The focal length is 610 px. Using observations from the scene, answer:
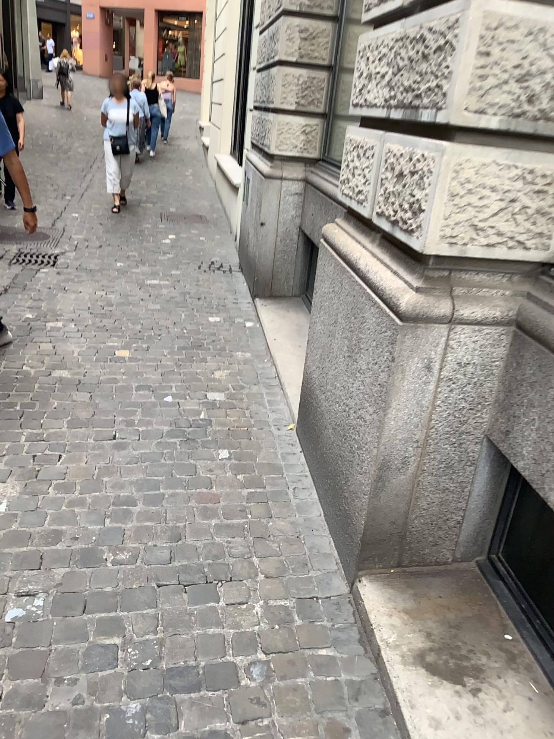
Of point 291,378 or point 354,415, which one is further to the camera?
point 291,378

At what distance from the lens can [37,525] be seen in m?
2.11

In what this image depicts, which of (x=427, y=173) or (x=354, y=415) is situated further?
(x=354, y=415)

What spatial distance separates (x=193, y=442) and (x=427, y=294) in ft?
4.80

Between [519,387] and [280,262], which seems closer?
[519,387]

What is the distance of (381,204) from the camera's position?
2.00 meters

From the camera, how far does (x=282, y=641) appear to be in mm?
1743

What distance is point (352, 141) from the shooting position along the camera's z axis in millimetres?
2275

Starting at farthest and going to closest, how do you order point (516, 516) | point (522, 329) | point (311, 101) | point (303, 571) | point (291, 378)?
1. point (311, 101)
2. point (291, 378)
3. point (303, 571)
4. point (516, 516)
5. point (522, 329)

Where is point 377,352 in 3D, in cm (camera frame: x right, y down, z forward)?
(31, -3, 184)

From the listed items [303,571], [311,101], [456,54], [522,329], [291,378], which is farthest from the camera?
[311,101]

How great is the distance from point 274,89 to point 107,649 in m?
4.01

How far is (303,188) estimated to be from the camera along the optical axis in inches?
180

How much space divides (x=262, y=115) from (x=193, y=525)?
3.48m

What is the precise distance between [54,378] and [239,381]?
38.4 inches

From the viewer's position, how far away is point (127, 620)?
1.76m

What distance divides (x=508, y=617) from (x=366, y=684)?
18.2 inches

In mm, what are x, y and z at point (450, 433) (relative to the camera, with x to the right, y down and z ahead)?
(508, 209, 1790)

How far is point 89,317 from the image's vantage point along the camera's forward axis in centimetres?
407

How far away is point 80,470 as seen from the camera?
245 cm

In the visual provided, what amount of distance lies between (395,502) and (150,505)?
947 millimetres

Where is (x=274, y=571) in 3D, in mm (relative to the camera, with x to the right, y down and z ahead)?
(-6, 689, 2014)

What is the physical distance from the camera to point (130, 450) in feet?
8.62
